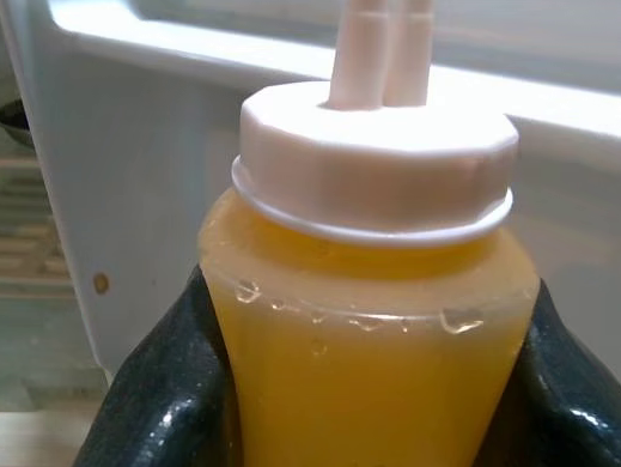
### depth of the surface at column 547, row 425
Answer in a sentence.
The surface at column 547, row 425 is at a depth of 5.6 centimeters.

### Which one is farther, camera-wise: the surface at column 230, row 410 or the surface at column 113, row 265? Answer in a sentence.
Of the pair the surface at column 230, row 410 and the surface at column 113, row 265, the one farther out is the surface at column 113, row 265.

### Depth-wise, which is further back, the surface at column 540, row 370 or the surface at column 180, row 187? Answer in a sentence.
Depth comparison of the surface at column 540, row 370 and the surface at column 180, row 187: the farther is the surface at column 180, row 187.

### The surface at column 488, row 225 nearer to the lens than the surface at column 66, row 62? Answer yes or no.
Yes

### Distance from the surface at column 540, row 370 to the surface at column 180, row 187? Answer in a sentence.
The estimated distance from the surface at column 540, row 370 to the surface at column 180, row 187 is 25.9 centimeters.

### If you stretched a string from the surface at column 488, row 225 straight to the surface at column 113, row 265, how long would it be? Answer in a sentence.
The real-world distance between the surface at column 488, row 225 and the surface at column 113, row 265 is approximately 26.9 centimeters.

